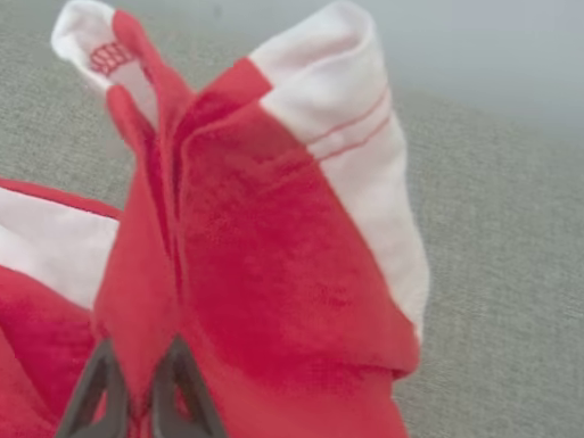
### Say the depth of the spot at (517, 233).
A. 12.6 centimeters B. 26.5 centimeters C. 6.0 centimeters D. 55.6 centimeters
B

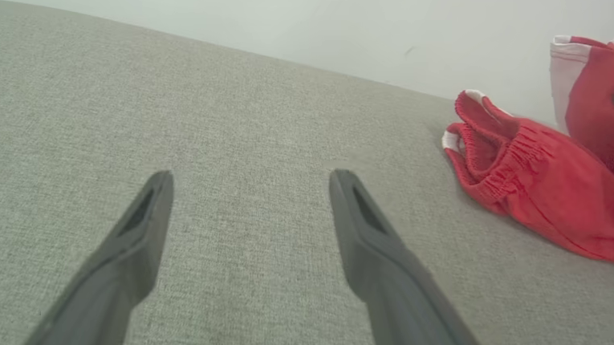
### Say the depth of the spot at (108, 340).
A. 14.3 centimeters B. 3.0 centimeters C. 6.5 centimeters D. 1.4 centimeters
C

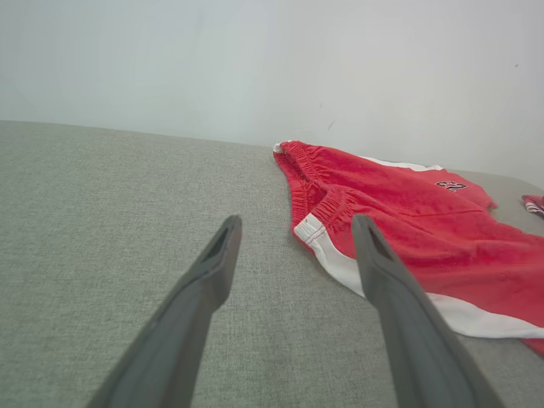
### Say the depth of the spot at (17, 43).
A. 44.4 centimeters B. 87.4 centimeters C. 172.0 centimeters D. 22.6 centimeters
A

